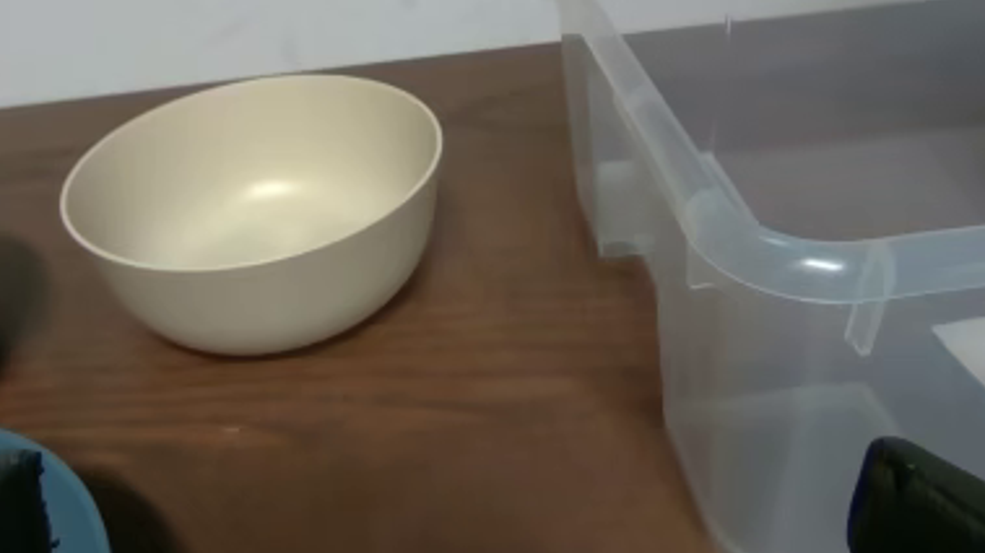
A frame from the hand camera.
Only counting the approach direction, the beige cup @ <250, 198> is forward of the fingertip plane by 31.4 centimeters.
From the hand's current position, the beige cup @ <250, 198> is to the left.
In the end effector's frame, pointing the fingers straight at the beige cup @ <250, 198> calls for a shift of 9.2 centimeters left and 12.0 centimeters down.
